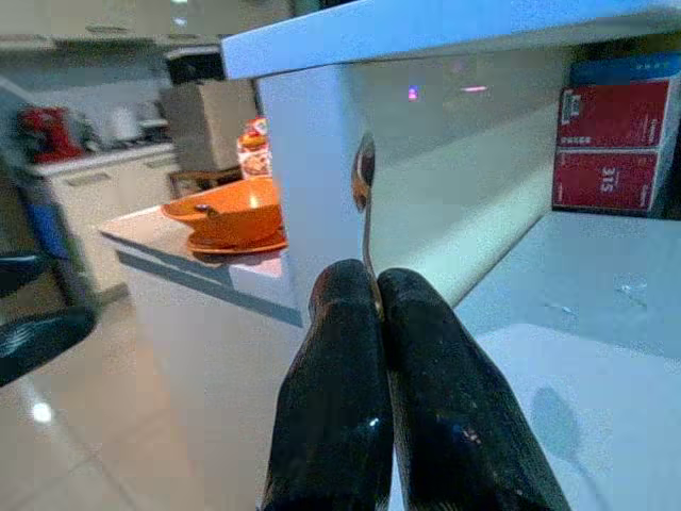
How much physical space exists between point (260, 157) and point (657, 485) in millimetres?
846

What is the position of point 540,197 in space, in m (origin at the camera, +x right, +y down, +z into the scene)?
(0.314, -0.085, 0.676)

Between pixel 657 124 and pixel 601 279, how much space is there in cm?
30.3

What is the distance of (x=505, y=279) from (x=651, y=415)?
0.22 metres

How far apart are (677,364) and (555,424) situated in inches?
5.05

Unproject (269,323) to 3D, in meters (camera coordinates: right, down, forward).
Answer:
(-0.090, 0.091, 0.542)

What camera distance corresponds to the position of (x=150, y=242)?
2.217ft

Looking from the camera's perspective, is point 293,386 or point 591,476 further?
point 591,476

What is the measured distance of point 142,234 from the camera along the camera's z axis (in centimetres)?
71.7

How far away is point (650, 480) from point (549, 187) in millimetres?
530

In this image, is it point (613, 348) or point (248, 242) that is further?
point (248, 242)

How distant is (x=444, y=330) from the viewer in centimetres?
7.1

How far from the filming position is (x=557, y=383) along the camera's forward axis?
0.35 metres

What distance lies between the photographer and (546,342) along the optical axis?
40.0 cm

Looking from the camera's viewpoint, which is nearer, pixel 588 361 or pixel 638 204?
pixel 588 361

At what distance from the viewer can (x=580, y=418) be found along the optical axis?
1.049 ft

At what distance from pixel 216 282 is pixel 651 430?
477 mm

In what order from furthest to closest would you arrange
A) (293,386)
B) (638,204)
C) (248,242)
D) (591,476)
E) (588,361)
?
(638,204) > (248,242) > (588,361) > (591,476) > (293,386)

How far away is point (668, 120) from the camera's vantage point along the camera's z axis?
637 mm

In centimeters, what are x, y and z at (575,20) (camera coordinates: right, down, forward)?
(12.0, -11.8, 21.8)

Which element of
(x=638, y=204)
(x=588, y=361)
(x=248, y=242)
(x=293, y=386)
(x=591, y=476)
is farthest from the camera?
(x=638, y=204)

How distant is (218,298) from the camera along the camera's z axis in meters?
0.61

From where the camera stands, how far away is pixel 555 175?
28.26 inches
